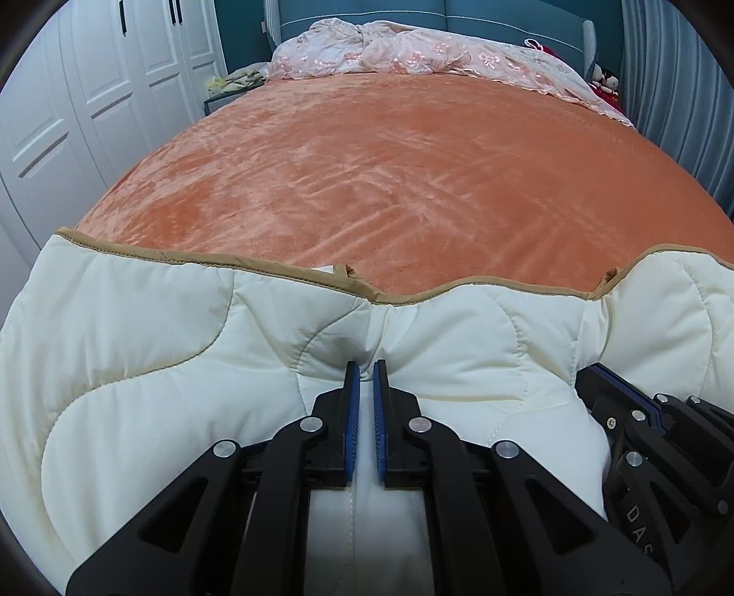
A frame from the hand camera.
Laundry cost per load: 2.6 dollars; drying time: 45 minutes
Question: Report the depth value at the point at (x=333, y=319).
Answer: Roughly 0.115m

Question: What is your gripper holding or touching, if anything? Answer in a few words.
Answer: A cream quilted fabric item

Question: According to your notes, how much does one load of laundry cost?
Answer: One load of laundry costs 2.6 dollars.

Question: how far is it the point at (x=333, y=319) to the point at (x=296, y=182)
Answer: Roughly 0.178m

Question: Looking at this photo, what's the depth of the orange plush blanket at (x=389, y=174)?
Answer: Roughly 0.238m

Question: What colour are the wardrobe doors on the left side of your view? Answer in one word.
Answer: White

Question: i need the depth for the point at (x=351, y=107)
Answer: Roughly 0.424m

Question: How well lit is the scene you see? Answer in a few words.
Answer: Evenly and clearly lit

